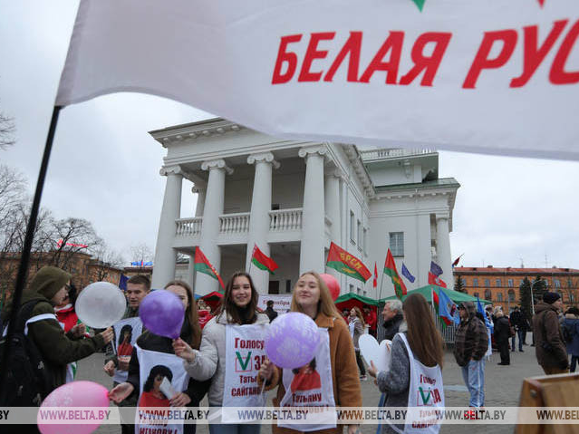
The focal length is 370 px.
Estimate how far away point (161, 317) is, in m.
2.244
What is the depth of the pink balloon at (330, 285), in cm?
469.9
